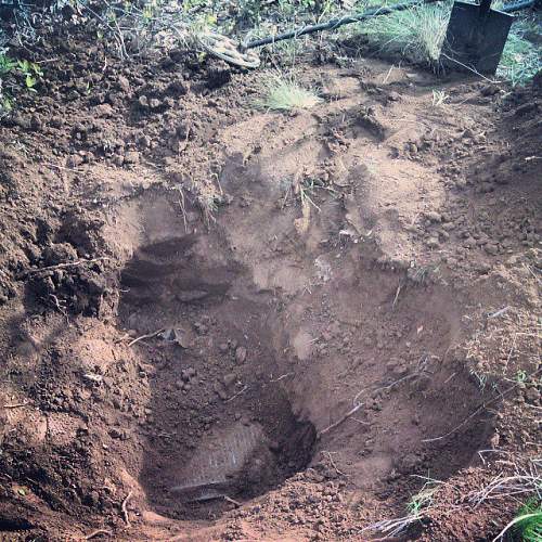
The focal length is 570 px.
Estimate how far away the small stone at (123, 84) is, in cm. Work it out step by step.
Edge pixels: (122, 75), (124, 92)
True size ~ 10.7 cm
Apparent size = sqrt((124 - 122)**2 + (92 - 75)**2) = 17 px
Depth = focal length * true size / apparent size = 570 * 10.7 / 17 = 358.8 cm
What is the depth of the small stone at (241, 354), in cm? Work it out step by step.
Edge pixels: (241, 346), (239, 364)
True size ~ 10.4 cm
Apparent size = sqrt((241 - 239)**2 + (364 - 346)**2) = 18 px
Depth = focal length * true size / apparent size = 570 * 10.4 / 18 = 329.3 cm
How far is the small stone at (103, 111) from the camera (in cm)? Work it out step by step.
Edge pixels: (95, 111), (113, 111)
True size ~ 11.5 cm
Apparent size = 113 - 95 = 18 px
Depth = focal length * true size / apparent size = 570 * 11.5 / 18 = 364.2 cm
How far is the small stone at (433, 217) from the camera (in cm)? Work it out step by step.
Edge pixels: (423, 214), (441, 216)
True size ~ 9.6 cm
Apparent size = sqrt((441 - 423)**2 + (216 - 214)**2) = 18 px
Depth = focal length * true size / apparent size = 570 * 9.6 / 18 = 304.0 cm
